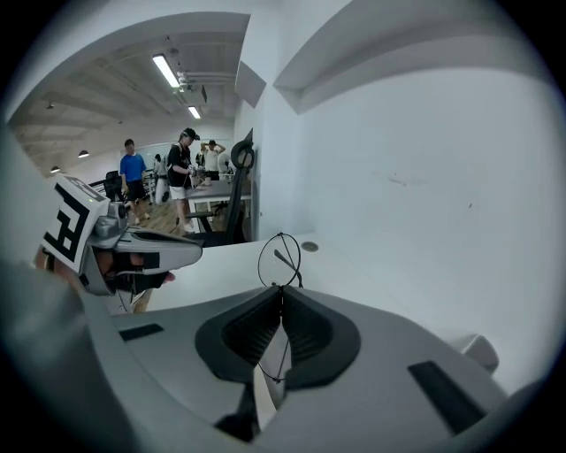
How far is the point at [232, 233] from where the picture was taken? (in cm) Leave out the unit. 72.2
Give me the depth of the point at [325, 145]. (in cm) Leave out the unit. 45.7
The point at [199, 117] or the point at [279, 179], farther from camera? point at [199, 117]
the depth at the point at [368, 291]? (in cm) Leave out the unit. 30.6
